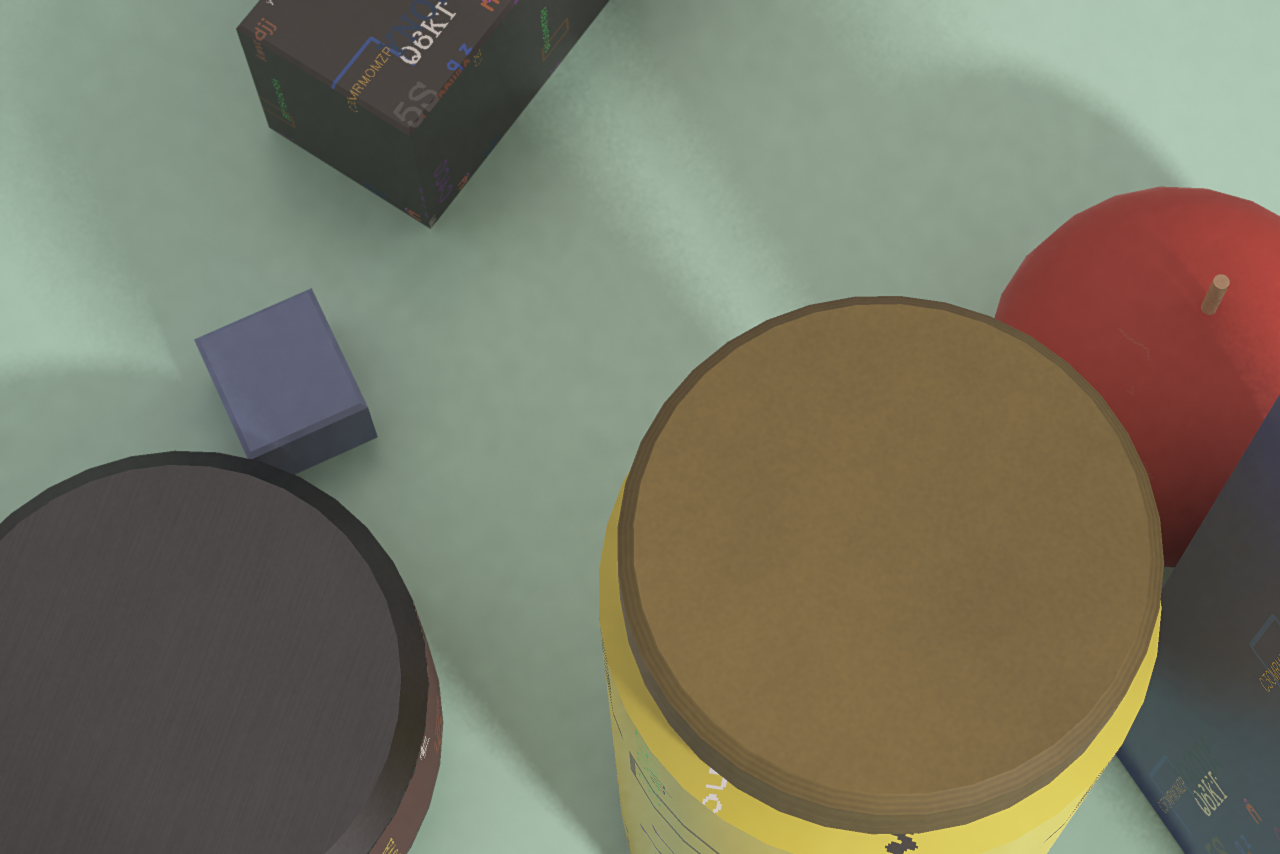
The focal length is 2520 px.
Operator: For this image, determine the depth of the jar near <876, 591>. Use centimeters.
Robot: 29.8
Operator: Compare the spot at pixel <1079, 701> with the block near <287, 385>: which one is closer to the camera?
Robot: spot at pixel <1079, 701>
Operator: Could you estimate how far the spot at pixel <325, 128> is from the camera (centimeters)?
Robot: 46.2
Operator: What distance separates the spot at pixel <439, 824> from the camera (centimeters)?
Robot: 43.4
